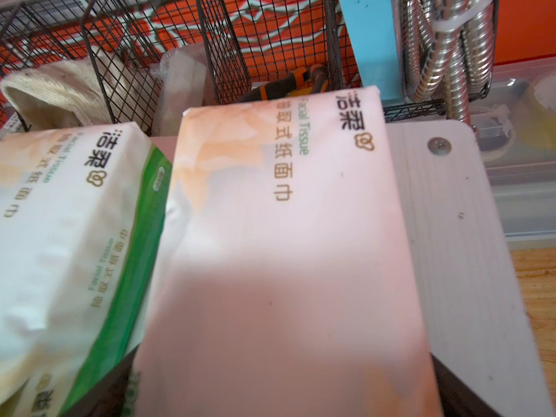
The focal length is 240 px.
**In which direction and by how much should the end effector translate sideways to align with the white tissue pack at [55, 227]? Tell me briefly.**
Something like 10.0 centimeters to the left.

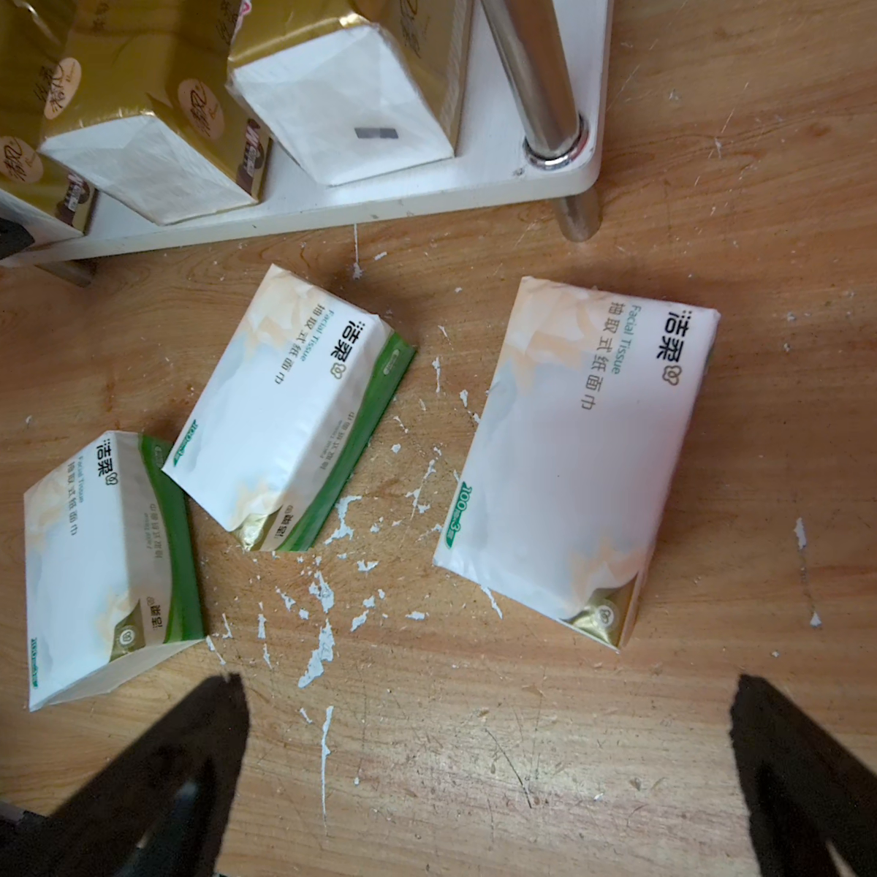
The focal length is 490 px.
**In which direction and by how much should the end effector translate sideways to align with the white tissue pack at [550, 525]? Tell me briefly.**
Something like 2.1 centimeters to the right.

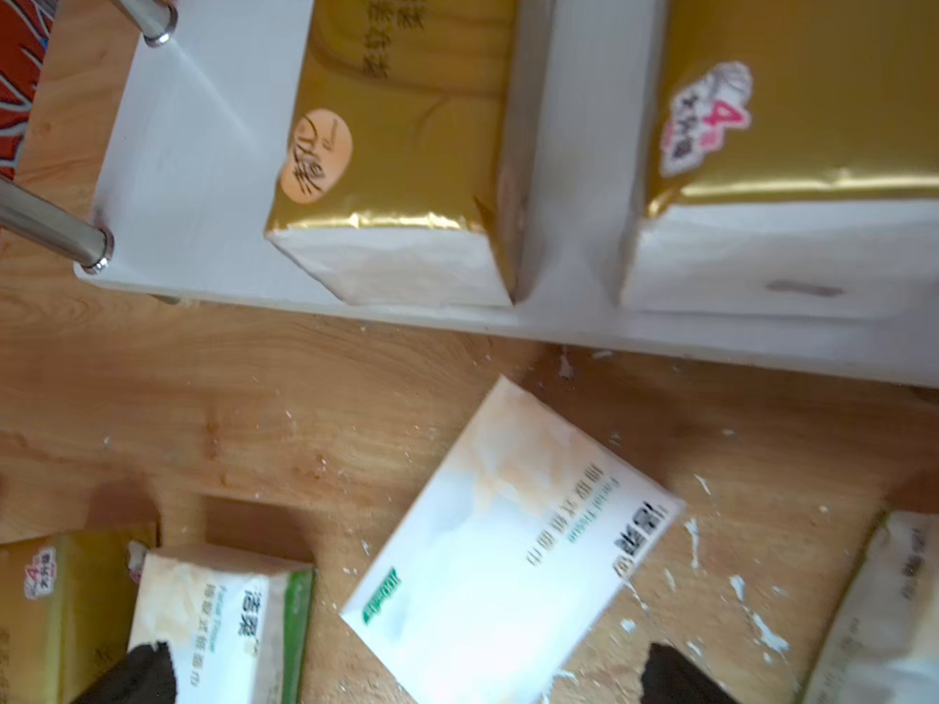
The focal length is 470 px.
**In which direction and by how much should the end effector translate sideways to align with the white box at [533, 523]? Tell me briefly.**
Something like 5.0 centimeters to the right.

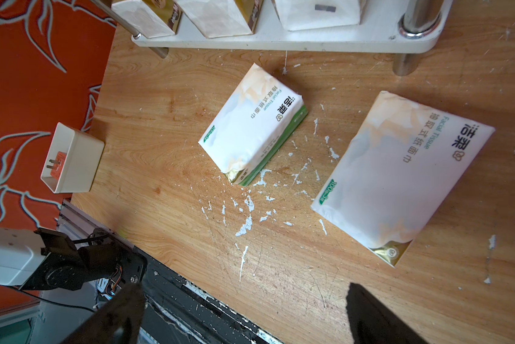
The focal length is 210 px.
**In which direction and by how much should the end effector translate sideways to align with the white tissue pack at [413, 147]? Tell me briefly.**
Something like 14.8 centimeters to the right.

